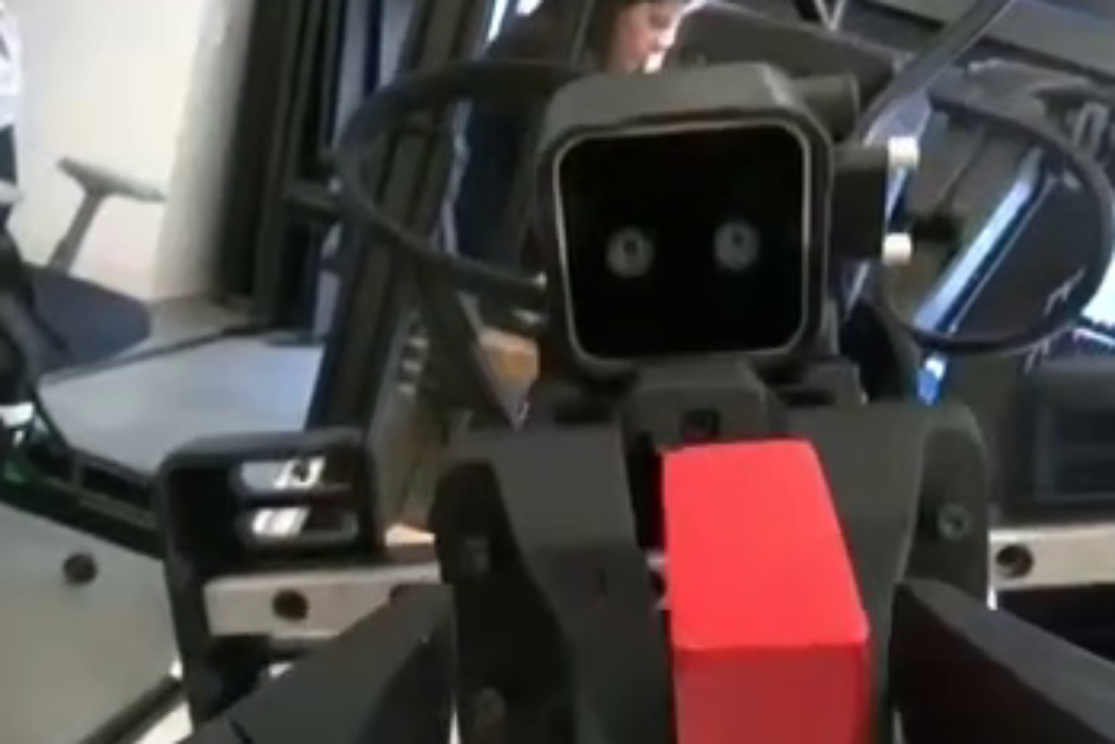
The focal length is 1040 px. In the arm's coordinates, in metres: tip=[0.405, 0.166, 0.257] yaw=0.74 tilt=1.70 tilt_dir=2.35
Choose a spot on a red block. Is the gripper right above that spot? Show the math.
Red block: pixel (768, 608)
Where the gripper would land: (699, 635)
Error right in the image ≈ 0.002 m
Error up in the image ≈ -0.018 m (measured in the arm's xy plane; from this camera angle, the point appears above the landing spot)
Image right, in the arm's axes = (cos(yaw), sin(yaw)) = (cos(0.74), sin(0.74)) = (0.738, 0.674)
Image up, in the arm's axes = (-sin(yaw), cos(yaw)) = (-0.674, 0.738)
Move = error right × image right + error up × image up = 0.002 × (0.738, 0.674) + (-0.018) × (-0.674, 0.738) = (0.014, -0.012) m
New position = tip + move = (0.405, 0.166) + (0.014, -0.012) = (0.419, 0.154) m
Length of the move = √(0.014² + (-0.012)²) = 0.018 m
Lined up (within 0.02 m)? 0.018 < 0.02, so yes
